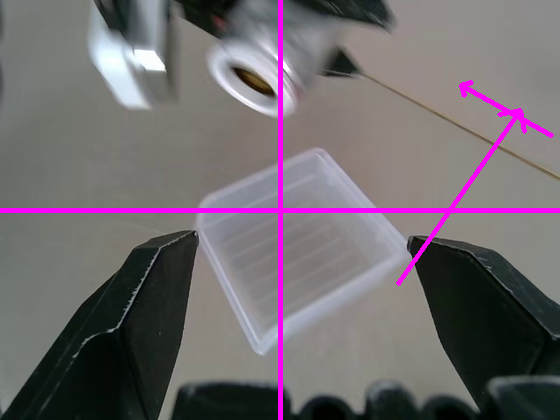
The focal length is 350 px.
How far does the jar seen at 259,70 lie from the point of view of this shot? around 156 millimeters
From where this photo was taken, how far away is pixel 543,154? around 294 millimeters
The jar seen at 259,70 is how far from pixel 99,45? around 65 millimeters
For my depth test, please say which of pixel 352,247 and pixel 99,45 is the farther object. pixel 352,247
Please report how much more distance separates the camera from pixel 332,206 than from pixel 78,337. around 208 millimeters
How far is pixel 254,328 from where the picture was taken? around 218 millimeters
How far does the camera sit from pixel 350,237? around 250 millimeters
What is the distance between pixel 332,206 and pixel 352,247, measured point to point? around 36 millimeters
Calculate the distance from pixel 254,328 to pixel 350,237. around 92 millimeters
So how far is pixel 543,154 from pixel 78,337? around 359 millimeters
